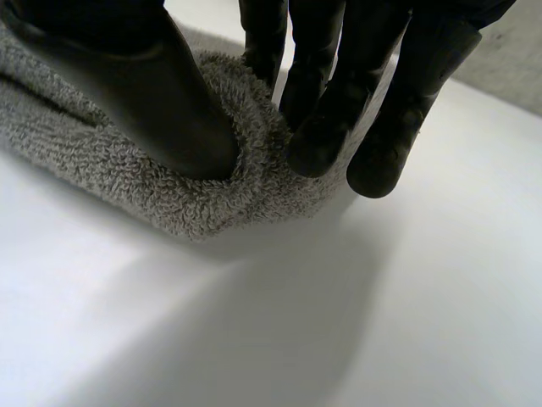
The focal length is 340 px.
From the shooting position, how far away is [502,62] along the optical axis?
509 millimetres

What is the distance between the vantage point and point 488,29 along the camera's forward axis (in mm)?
504

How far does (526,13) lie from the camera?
47.3 centimetres

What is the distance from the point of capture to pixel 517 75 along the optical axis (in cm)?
50.6

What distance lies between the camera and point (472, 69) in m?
0.537

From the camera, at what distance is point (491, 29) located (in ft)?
1.646

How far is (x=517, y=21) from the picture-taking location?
48.1 cm

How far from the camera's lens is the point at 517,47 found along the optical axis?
492mm
